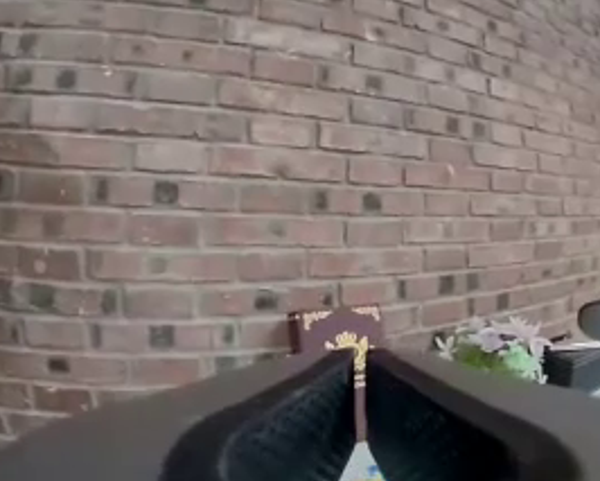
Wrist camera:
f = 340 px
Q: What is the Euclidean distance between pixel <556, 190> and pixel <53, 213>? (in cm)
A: 111.6 cm
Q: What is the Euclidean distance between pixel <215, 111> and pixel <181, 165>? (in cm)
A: 10.6 cm
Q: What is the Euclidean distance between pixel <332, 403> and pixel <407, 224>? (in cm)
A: 58.5 cm
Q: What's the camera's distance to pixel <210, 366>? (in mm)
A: 579 mm
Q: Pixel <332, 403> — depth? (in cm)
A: 10.0 cm
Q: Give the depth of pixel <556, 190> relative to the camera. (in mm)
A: 756 mm
